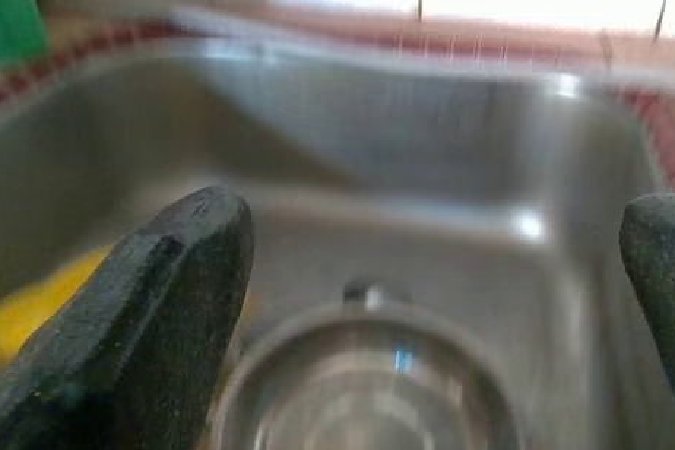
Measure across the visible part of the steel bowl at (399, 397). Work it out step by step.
Actual size ≈ 16.0 cm
Opposite edges: (239, 362), (517, 423)
Size in pixels = √((517 − 239)² + (423 − 362)²) = 285 px
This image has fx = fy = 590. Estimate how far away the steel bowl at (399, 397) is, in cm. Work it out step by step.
Depth = focal length × actual size / size in pixels = 590 × 16.0 / 285 = 33.1 cm
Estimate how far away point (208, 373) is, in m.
0.081
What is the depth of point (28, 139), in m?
0.387
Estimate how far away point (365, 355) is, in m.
0.367
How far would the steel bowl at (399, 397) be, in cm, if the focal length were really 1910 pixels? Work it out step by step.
Depth = focal length × actual size / size in pixels = 1910 × 16.0 / 285 = 107.2 cm
